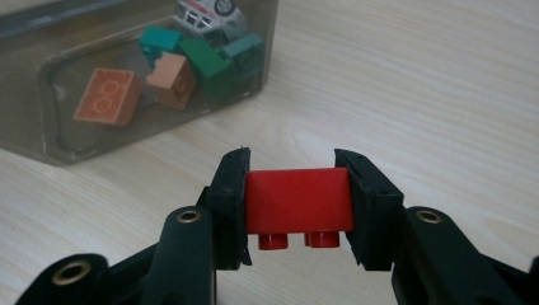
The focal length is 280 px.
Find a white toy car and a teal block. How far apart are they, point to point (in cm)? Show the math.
White toy car: at (212, 18), depth ~ 15.0 cm
Teal block: at (159, 40), depth ~ 14.4 cm
Difference in the image plane ~ 3.0 cm
Depth difference = 15.0 - 14.4 = 0.6 cm
Distance = sqrt(difference in the image plane**2 + depth difference**2) = sqrt(3.0**2 + 0.6**2) = 3.1 cm
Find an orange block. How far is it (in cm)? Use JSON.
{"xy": [107, 106], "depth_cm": 17.1}
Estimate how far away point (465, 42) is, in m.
0.27
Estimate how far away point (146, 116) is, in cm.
20.0
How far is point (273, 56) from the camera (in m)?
0.27
